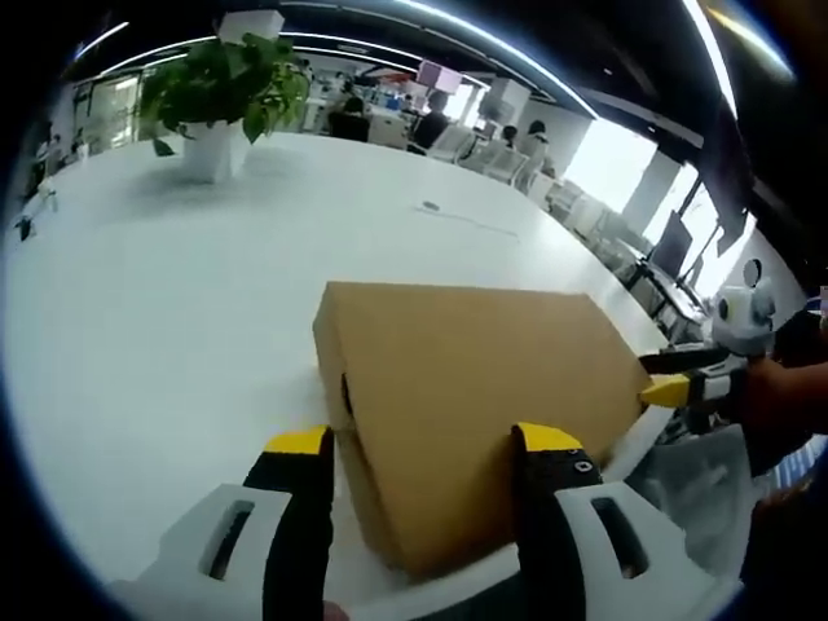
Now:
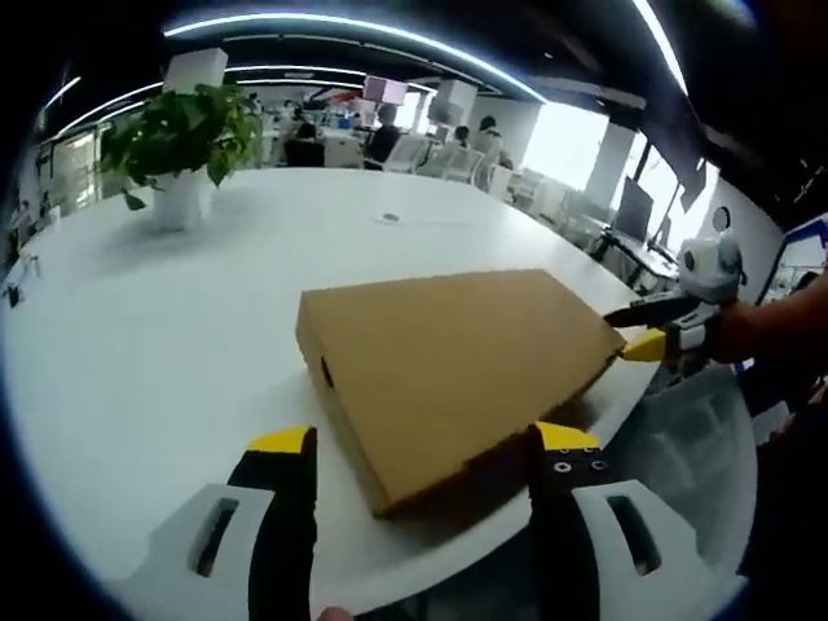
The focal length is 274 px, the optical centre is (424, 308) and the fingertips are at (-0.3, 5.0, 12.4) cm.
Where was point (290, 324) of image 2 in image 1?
[309, 315]
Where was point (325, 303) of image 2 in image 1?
[351, 298]
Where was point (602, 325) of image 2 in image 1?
[635, 366]
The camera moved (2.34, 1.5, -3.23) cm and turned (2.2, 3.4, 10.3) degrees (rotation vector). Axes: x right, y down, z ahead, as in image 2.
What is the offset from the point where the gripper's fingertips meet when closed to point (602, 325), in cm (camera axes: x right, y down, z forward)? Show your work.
In image 1: (635, 366)
Lens distortion: too large to triangulate
Depth ≈ 25.7 cm
Right of the camera ≈ 19.8 cm
Down from the camera ≈ 1.9 cm
Offset = (right, down, depth) − fingertips = (19.8, 1.9, 25.7) − (-0.3, 5.0, 12.4) = (20.1, -3.1, 13.3) cm
Between the fingers? no
